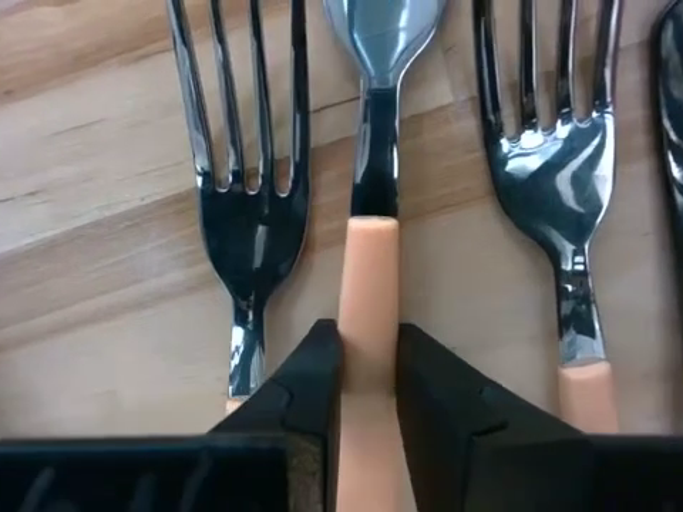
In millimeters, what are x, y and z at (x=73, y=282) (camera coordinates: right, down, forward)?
(-63, 6, 105)

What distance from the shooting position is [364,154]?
88 mm

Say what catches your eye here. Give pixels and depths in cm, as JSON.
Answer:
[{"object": "orange-handled spoon", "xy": [372, 169], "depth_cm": 8.9}]

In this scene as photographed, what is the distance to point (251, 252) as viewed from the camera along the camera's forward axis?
0.10 m

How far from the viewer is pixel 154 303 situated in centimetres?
10.6

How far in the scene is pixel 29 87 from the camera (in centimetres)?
8.9

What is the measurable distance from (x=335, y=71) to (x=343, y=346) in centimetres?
5.3

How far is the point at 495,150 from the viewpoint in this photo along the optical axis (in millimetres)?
87

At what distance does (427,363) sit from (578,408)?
0.04m

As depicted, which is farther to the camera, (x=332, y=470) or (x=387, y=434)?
(x=387, y=434)

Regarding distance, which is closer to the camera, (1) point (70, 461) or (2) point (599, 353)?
(1) point (70, 461)

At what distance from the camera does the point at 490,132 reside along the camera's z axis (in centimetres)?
8.6

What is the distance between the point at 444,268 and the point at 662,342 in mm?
51

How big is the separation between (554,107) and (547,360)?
0.06 m

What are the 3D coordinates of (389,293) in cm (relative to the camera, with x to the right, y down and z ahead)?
(0.9, 0.8, 9.4)

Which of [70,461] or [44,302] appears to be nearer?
[70,461]

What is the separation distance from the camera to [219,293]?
104mm

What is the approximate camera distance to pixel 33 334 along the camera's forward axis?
11.2cm
